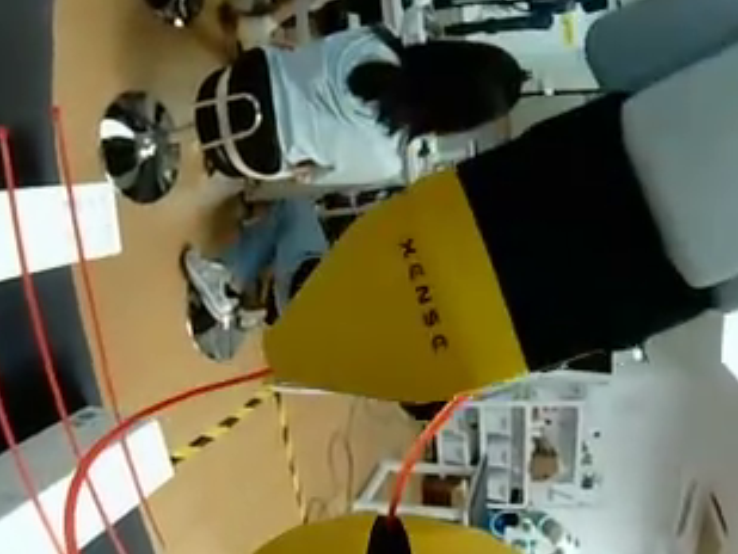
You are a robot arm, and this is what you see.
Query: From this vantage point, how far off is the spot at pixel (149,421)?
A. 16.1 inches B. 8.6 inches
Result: A.
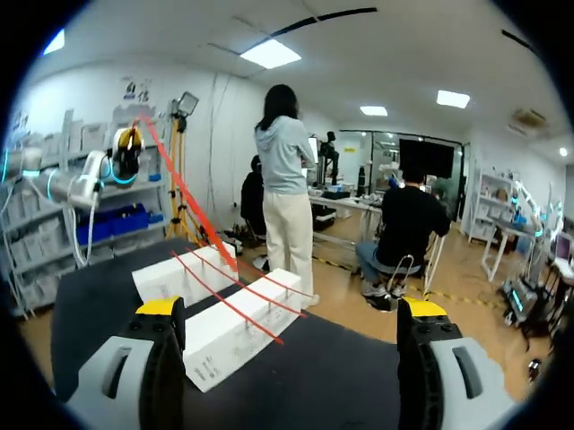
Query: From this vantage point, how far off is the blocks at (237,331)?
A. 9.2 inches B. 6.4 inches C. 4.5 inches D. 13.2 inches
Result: A.
